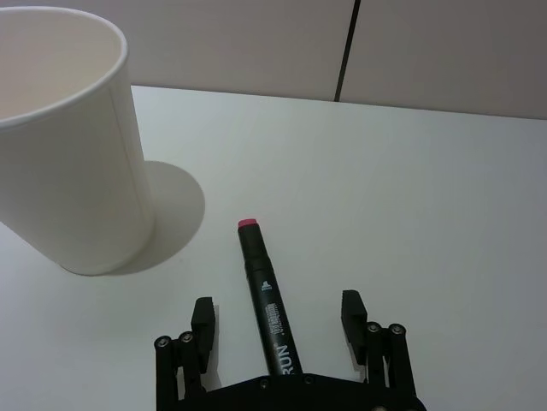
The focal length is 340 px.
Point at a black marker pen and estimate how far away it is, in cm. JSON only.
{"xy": [278, 342], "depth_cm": 16.5}
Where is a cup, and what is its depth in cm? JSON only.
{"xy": [74, 192], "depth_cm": 14.1}
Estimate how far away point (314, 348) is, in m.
0.185
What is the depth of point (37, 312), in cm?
19.1
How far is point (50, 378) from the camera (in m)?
0.171
